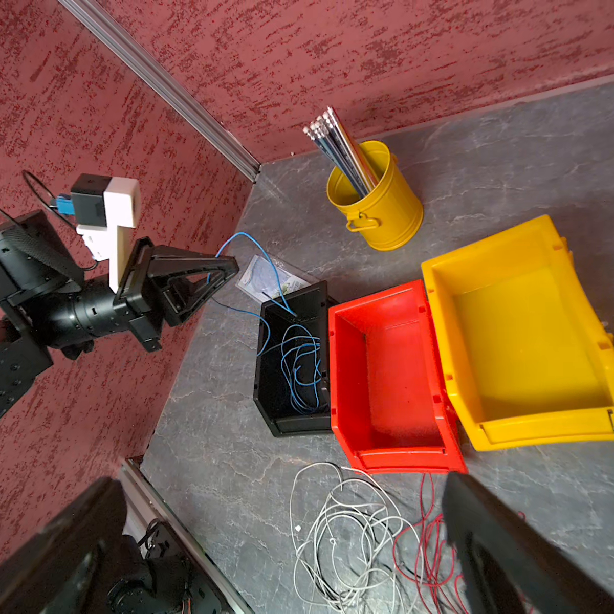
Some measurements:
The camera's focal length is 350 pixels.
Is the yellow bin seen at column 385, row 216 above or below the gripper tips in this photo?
Above.
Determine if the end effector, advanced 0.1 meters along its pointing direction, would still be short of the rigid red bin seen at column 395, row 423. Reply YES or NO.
YES.
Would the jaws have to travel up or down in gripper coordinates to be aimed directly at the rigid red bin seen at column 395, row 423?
down
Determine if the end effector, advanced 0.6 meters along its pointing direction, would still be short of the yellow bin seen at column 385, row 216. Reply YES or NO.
NO.
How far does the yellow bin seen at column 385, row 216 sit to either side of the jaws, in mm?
right by 138
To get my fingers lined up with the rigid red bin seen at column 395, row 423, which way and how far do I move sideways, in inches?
right by 5.5
